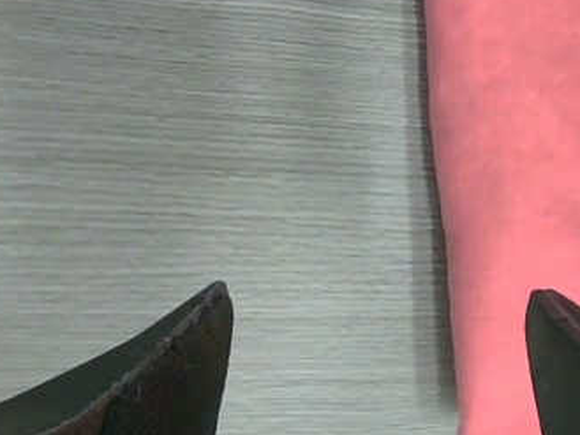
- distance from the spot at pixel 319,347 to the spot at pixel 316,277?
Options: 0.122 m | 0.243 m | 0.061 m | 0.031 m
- 0.031 m
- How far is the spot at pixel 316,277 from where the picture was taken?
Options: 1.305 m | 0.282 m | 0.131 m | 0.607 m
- 0.282 m
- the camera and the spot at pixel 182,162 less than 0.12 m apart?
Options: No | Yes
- No
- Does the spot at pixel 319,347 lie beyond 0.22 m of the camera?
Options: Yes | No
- Yes
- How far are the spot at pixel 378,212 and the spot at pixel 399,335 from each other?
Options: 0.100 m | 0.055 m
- 0.055 m
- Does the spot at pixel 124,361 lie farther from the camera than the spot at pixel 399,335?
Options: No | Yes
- No
